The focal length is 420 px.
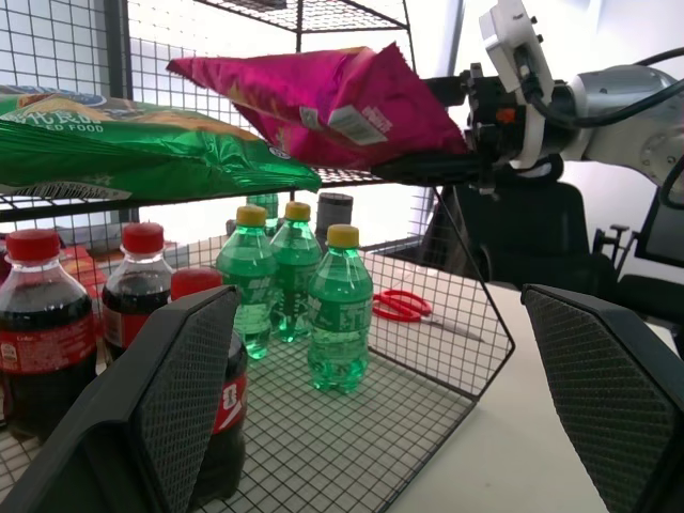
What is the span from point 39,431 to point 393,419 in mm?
275

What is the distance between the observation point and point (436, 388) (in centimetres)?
43.0

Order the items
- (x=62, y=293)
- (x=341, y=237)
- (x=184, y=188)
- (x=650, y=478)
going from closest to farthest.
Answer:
(x=650, y=478), (x=184, y=188), (x=62, y=293), (x=341, y=237)

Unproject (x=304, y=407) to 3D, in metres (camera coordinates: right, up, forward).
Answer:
(-0.033, -0.133, 0.383)

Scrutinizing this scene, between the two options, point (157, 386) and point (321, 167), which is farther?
point (321, 167)

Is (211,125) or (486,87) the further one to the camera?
(486,87)

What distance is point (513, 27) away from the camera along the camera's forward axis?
0.838 ft

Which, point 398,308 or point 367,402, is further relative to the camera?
point 398,308

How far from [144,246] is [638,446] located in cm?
31.5

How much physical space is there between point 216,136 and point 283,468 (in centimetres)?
24.6

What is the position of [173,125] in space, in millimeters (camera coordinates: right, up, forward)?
(-69, 57, 174)

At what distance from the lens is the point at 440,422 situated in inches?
14.93

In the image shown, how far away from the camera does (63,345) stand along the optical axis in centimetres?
28.2

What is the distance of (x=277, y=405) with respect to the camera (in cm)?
38.1

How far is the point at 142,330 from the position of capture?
73mm

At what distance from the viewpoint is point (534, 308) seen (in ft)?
0.328

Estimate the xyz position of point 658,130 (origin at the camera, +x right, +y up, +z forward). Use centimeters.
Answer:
(22.1, 9.1, 28.5)

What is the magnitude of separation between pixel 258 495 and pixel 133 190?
8.87 inches

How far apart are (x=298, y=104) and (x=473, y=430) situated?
1.021 ft

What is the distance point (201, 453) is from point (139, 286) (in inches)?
10.57

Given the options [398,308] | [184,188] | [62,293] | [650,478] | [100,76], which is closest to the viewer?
[650,478]

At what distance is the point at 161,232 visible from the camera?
0.323 metres

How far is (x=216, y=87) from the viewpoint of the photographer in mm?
303
